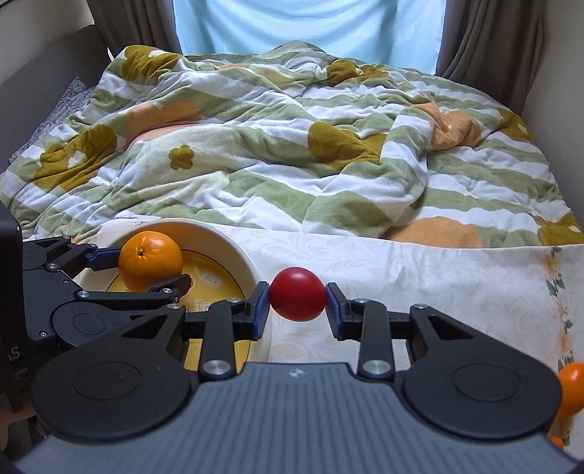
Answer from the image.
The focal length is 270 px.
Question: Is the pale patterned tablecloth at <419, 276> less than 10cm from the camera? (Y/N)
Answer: N

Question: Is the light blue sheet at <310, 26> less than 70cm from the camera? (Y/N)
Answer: N

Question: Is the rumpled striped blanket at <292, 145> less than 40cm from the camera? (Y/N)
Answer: N

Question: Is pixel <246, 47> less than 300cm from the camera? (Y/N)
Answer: Y

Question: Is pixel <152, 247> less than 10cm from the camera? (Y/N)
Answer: N

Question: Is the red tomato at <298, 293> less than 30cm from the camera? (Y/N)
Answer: Y

